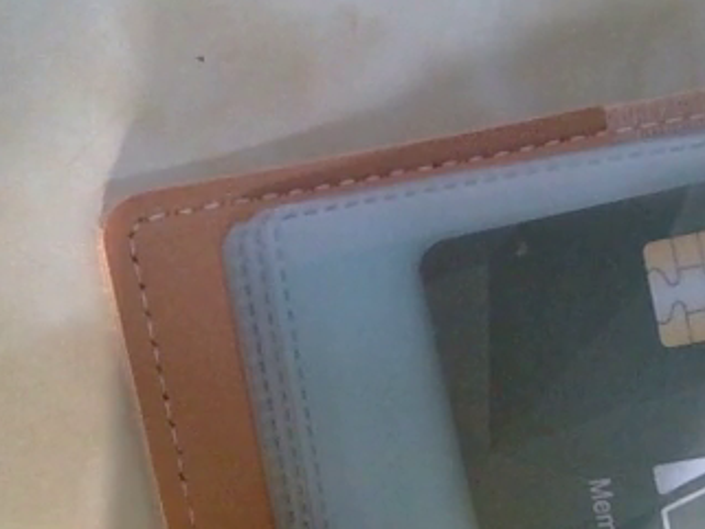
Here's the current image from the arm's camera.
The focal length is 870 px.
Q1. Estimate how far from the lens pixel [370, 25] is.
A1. Maybe 103 mm.

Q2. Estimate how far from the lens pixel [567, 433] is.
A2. Maybe 90 mm.

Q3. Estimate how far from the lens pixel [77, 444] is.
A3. Maybe 88 mm.

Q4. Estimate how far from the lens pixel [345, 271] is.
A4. Maybe 89 mm.

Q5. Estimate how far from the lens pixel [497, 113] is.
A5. Maybe 111 mm.

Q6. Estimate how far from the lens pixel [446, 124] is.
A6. Maybe 108 mm.

